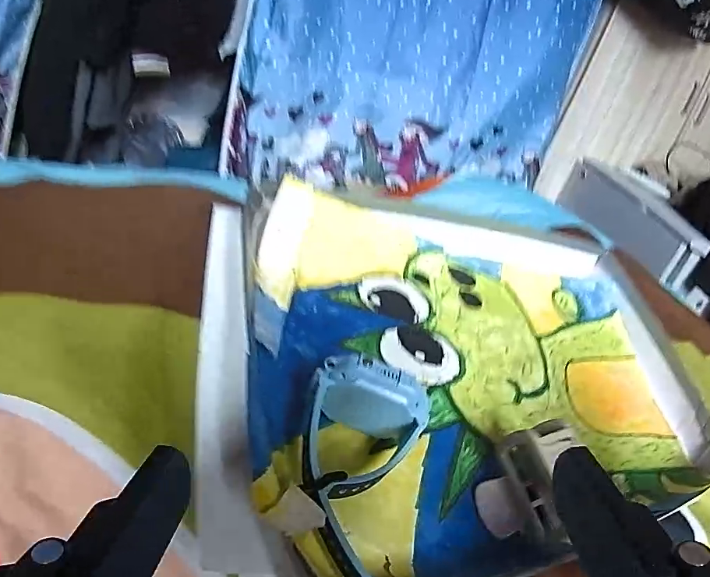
Taking depth into account, the spot at pixel <503, 423> and the spot at pixel <418, 210> are 16.5 cm apart.
Taking depth into account, the spot at pixel <348, 308> and the spot at pixel <205, 13> are 75.9 cm apart.
Taking depth into account, the spot at pixel <485, 33> and the spot at pixel <231, 185> are 64.3 cm apart.
The depth at the spot at pixel <231, 185> is 38.7 cm.
The spot at pixel <205, 13> and the spot at pixel <418, 210> differ in depth, and the closer of them is the spot at pixel <418, 210>.
In this image, the depth of the spot at pixel <646, 441> is roughly 30.1 cm.
